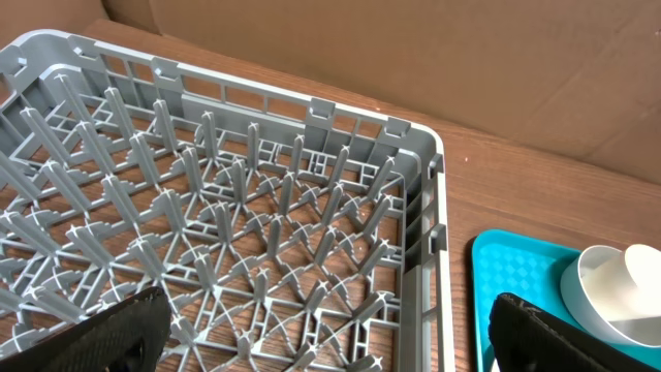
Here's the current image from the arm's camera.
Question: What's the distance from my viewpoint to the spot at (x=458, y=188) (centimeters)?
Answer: 51 centimeters

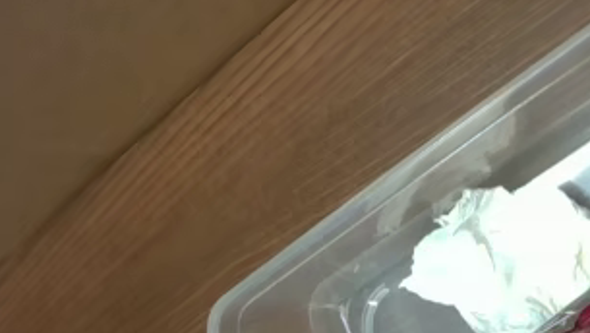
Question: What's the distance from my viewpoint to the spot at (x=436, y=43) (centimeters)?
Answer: 36 centimeters

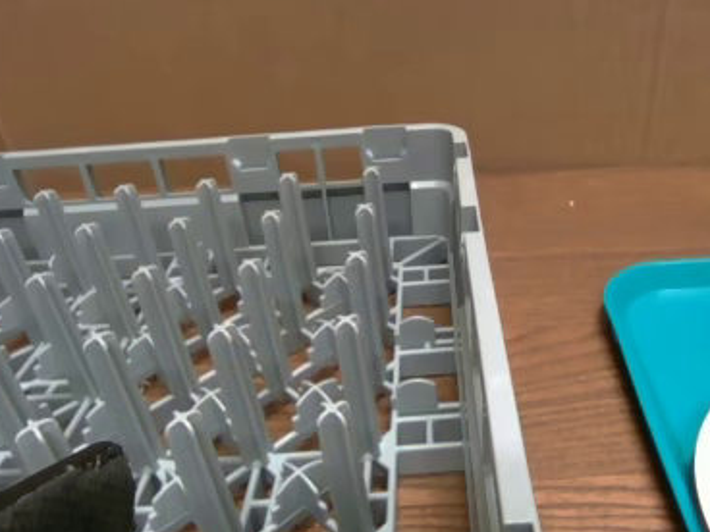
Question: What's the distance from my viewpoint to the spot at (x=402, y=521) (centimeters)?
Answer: 28 centimeters

